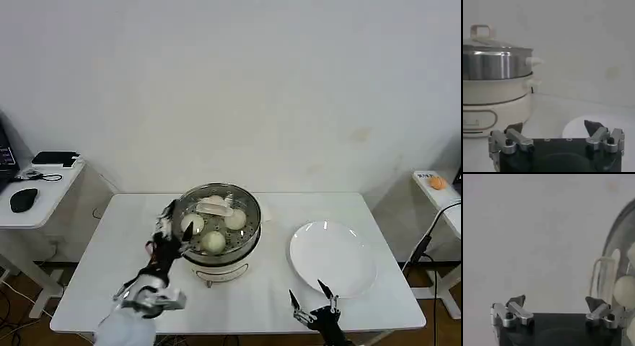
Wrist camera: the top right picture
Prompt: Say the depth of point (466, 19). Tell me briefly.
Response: The camera is separated from point (466, 19) by 80.4 cm.

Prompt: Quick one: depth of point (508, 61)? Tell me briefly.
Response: The distance from the camera to point (508, 61) is 36.2 cm.

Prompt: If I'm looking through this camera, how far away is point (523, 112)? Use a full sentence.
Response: The distance from the camera to point (523, 112) comes out to 43.6 cm.

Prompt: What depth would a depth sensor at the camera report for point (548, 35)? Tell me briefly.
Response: From the lens, point (548, 35) is about 70.0 cm away.

